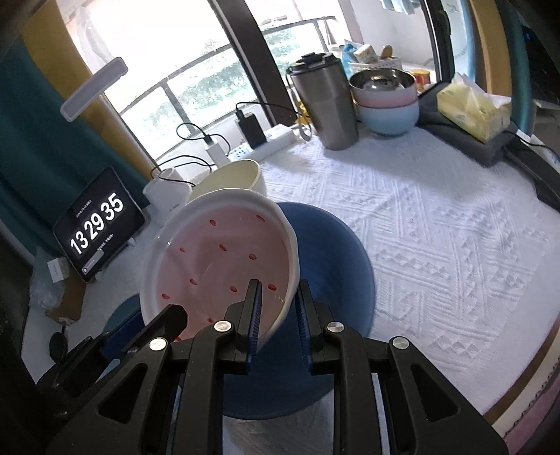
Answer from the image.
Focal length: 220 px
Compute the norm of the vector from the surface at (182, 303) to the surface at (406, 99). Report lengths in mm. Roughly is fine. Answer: roughly 377 mm
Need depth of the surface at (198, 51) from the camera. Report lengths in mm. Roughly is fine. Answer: roughly 1262 mm
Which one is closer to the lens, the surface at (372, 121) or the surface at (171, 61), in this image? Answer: the surface at (372, 121)
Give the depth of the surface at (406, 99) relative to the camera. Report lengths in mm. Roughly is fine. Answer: roughly 235 mm
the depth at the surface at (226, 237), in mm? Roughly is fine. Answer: roughly 171 mm
